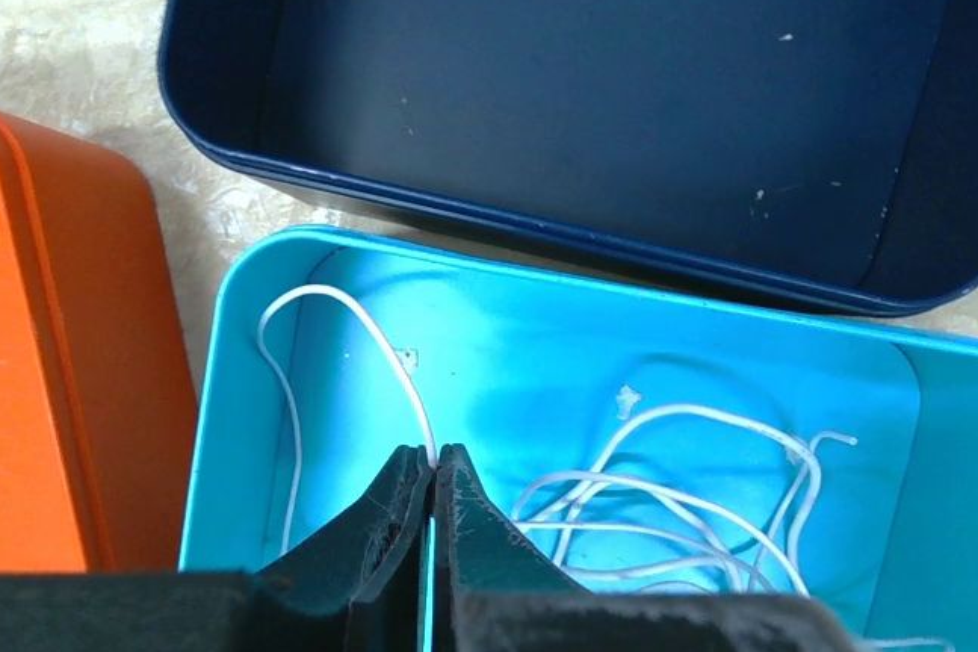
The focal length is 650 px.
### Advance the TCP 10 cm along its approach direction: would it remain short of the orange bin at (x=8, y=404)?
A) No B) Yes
A) No

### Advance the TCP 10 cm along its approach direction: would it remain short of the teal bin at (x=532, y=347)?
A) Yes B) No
B) No

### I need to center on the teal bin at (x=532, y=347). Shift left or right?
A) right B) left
A) right

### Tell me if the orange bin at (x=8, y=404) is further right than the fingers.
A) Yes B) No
B) No

